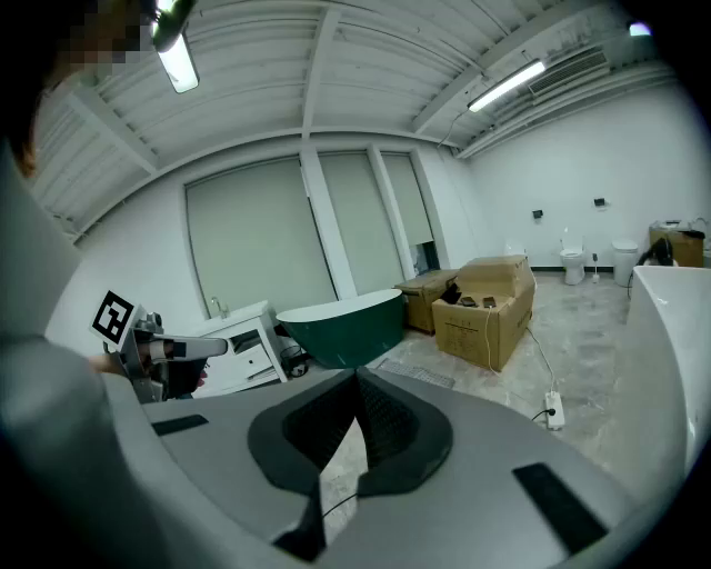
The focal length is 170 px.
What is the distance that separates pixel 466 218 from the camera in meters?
2.522

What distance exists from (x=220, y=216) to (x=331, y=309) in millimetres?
1695

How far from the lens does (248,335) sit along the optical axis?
4.363ft

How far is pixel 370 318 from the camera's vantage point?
1.393 m

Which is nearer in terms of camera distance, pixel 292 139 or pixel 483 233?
pixel 292 139

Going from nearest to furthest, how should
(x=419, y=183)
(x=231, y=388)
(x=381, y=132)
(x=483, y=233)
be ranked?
(x=231, y=388) < (x=381, y=132) < (x=419, y=183) < (x=483, y=233)

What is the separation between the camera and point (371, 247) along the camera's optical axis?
207.6cm

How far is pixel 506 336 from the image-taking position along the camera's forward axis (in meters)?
0.842

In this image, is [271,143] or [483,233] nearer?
[271,143]

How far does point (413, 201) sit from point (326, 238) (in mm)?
1465

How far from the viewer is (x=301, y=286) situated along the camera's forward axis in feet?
6.335

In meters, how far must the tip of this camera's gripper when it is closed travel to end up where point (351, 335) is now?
1.259

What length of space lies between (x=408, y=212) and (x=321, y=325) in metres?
1.986

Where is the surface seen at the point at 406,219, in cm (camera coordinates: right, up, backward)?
(67.9, 97.1, -224.1)

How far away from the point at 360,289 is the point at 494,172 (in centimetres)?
322.9

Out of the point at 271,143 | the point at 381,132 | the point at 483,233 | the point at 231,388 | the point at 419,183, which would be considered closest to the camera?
the point at 231,388

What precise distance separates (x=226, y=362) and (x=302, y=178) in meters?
2.161

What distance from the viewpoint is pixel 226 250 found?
1.572m

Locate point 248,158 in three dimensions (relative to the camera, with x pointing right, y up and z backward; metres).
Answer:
(-1.272, 1.496, -1.444)

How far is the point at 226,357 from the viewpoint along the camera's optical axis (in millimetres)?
1124

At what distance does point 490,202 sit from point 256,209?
3845 millimetres

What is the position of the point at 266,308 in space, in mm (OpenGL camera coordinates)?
(-877, -198, -1471)

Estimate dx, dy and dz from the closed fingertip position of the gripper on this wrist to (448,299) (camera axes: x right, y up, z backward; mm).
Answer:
(717, -41, -1123)

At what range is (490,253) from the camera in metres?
2.797

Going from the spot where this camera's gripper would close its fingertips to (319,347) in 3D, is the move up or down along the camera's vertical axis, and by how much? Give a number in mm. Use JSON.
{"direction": "down", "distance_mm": 418}

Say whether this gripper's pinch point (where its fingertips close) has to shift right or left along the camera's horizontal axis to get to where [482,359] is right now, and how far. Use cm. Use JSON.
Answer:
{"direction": "right", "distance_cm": 86.1}
